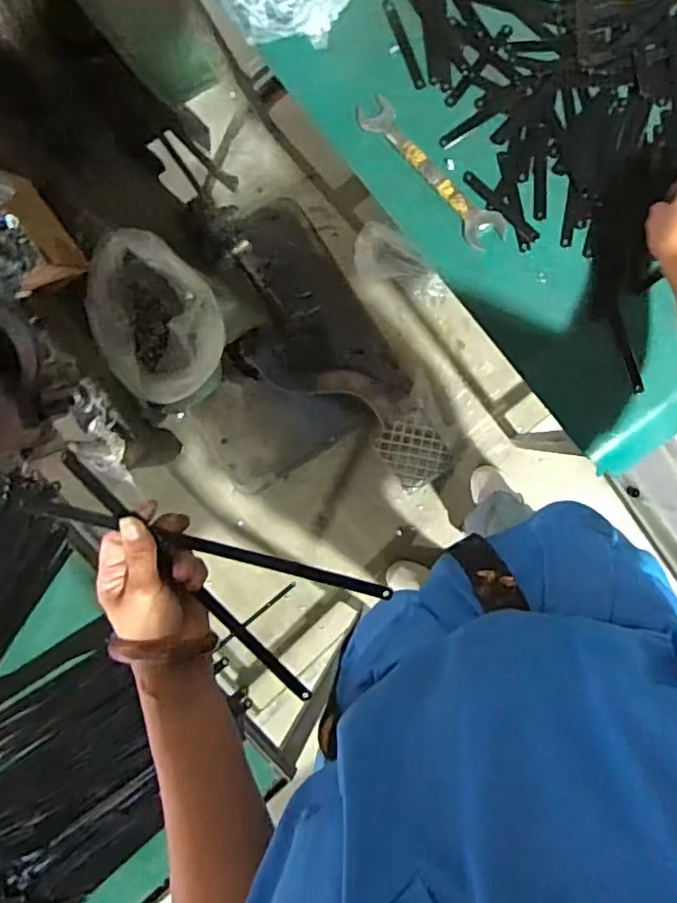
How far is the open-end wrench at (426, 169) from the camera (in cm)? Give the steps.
Edges: (371, 103), (504, 238)
Real size parallel to the image plane: about 19.6 cm
Apparent size = sqrt((504 - 371)^2 + (238 - 103)^2) = 190 px
Focal length: about 610 px
Depth = focal length * real size / apparent size = 610 * 19.6 / 190 = 62.9 cm
